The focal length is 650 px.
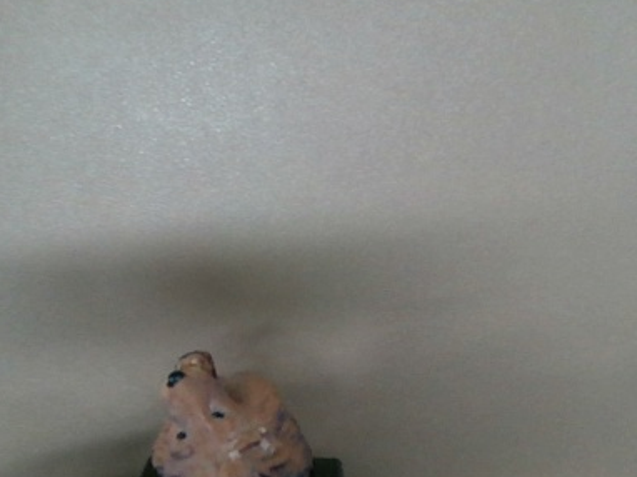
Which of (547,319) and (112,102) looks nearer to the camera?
(112,102)

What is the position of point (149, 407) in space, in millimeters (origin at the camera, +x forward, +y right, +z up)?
(193, -52, -52)

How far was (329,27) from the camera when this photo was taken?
0.192m

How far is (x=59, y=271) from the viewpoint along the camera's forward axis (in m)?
0.185

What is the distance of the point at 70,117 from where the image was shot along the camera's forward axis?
183 millimetres

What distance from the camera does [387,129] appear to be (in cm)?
19.7

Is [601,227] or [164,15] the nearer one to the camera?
[164,15]

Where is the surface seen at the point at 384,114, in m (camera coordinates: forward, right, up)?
(0.197, 0.020, 0.037)

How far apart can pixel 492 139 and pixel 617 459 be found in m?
0.115

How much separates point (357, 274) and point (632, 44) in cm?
11.2

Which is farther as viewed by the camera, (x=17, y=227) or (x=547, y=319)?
(x=547, y=319)

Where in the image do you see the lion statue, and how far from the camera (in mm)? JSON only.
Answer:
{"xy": [227, 471], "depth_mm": 129}

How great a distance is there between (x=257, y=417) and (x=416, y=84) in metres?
0.112

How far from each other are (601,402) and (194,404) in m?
0.144

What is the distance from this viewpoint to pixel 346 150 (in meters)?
0.196

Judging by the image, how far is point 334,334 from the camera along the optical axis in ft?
0.656

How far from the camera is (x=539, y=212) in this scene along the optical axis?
207mm

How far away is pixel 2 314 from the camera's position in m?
0.184
